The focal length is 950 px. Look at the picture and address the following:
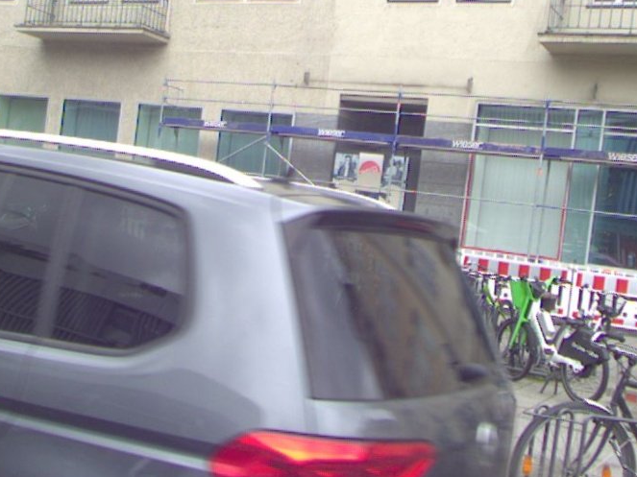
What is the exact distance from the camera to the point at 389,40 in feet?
70.7

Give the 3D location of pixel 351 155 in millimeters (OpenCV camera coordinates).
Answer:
(720, -1844, 21844)

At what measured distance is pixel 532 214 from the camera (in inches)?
814

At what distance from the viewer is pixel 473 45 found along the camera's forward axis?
2067 centimetres

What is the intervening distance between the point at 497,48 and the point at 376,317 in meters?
19.1

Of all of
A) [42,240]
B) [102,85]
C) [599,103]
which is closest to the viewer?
[42,240]

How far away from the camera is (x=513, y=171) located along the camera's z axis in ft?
68.7

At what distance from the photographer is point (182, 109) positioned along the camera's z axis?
78.8 feet

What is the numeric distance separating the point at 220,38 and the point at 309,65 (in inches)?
105

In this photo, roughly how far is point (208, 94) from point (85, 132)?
4.27 m

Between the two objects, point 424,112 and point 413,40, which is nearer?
point 413,40

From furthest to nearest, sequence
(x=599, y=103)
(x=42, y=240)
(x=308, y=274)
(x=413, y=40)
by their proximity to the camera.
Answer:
(x=413, y=40), (x=599, y=103), (x=42, y=240), (x=308, y=274)

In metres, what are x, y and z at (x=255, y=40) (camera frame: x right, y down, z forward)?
(-1.58, -4.67, 23.08)

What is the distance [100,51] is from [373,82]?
26.7ft

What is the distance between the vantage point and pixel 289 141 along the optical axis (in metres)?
22.8

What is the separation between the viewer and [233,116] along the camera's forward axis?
77.8 feet

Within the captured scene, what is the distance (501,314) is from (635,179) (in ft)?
12.3

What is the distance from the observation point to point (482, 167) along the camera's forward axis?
20916 mm

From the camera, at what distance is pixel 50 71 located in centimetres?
2603

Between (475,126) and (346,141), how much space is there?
9.43 ft

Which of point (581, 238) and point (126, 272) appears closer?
point (126, 272)

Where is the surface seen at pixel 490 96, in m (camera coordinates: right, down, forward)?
(3.55, -2.87, 20.08)

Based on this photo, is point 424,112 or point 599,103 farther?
point 424,112
